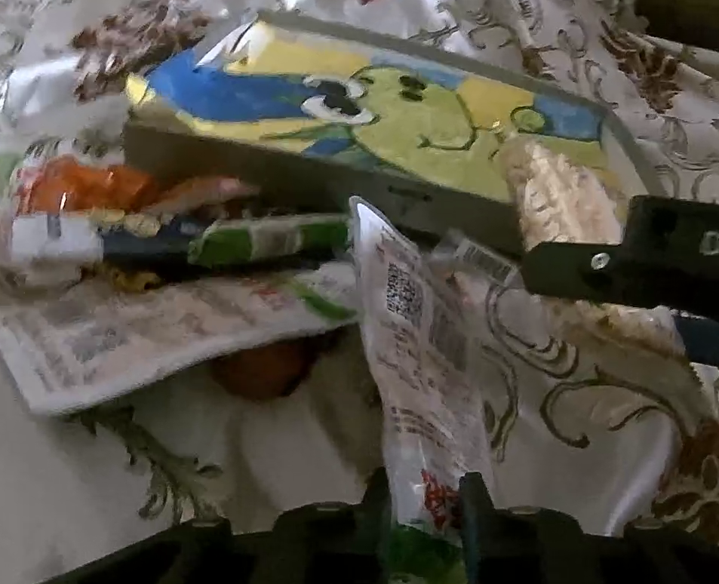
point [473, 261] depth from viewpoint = 30.2 cm.
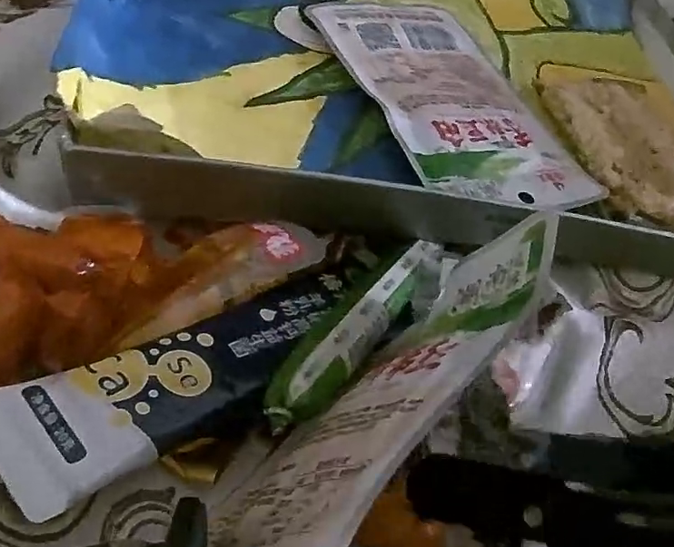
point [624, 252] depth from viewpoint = 28.5 cm.
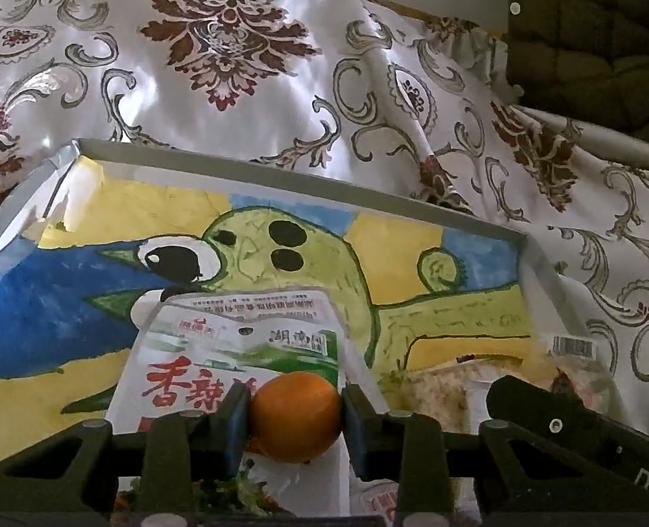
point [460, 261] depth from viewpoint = 32.1 cm.
